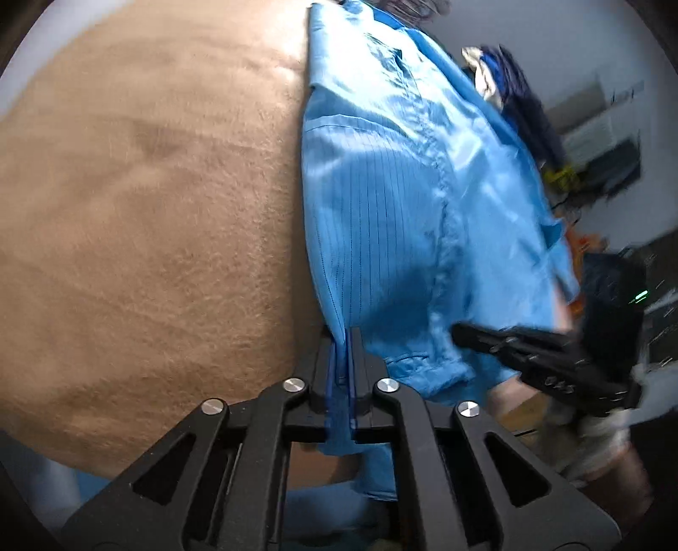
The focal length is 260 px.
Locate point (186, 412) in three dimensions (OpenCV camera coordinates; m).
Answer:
(-0.071, 0.067, 0.092)

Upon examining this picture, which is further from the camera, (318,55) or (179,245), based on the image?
(318,55)

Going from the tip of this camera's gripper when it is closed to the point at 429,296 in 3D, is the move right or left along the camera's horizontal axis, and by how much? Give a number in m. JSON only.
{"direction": "right", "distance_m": 0.064}

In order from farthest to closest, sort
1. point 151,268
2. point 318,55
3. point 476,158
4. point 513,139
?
1. point 513,139
2. point 476,158
3. point 318,55
4. point 151,268

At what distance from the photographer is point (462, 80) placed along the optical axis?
0.401 m

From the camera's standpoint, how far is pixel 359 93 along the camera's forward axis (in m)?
0.196

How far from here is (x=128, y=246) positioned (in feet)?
0.310

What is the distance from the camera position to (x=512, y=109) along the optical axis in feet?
1.319

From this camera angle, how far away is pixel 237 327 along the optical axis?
0.116m

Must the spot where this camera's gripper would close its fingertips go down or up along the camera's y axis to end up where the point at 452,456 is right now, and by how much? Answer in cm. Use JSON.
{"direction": "down", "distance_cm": 1.9}

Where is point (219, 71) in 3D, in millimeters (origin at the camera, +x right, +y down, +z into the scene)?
(-96, -156, 145)

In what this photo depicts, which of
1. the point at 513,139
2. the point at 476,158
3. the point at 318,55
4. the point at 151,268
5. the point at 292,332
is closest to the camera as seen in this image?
the point at 151,268

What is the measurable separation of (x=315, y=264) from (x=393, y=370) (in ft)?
0.267

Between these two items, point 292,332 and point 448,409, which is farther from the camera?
point 292,332

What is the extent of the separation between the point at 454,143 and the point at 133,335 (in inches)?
14.80

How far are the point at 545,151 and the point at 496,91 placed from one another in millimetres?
197

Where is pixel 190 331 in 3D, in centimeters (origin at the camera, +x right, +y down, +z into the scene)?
(-6.9, 2.9, 10.3)

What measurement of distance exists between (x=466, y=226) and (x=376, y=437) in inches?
8.62

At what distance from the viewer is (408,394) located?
72mm

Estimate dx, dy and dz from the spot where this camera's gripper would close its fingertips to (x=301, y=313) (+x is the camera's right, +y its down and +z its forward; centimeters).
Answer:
(-2.0, -1.1, 0.5)

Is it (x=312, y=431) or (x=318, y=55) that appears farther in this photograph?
(x=318, y=55)

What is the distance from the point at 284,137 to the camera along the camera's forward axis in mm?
159

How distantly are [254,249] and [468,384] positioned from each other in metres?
0.187

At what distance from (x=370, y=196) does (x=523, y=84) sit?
2.028 ft

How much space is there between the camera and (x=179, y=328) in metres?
0.101

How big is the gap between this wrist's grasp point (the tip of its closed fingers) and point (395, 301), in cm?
4.5

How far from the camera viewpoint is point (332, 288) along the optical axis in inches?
4.95
